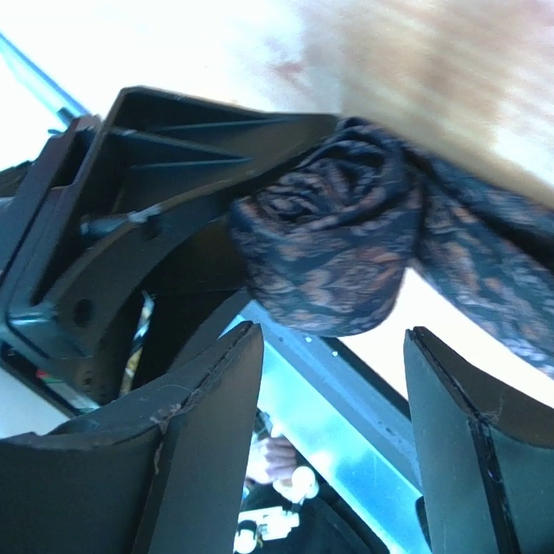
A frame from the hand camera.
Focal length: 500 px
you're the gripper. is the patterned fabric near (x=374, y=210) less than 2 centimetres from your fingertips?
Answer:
nope
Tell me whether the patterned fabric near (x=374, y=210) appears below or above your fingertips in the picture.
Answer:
above
